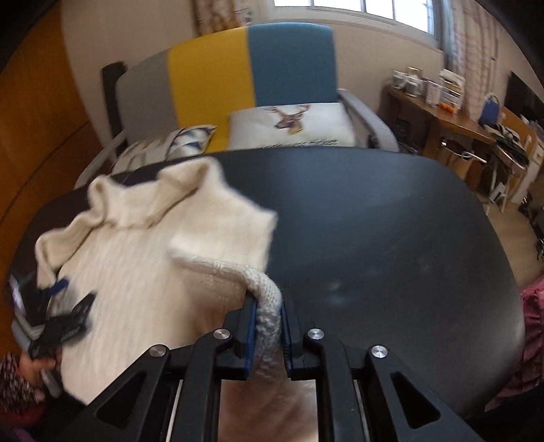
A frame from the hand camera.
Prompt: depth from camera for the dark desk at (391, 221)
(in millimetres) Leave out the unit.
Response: 280

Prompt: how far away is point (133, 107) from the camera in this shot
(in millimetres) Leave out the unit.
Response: 773

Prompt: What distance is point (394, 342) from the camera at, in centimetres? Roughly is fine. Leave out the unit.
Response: 18

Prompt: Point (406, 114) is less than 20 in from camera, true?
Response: No.

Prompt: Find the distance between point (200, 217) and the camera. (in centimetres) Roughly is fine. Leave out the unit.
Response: 29

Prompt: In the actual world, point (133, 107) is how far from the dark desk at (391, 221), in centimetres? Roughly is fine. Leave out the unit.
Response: 120

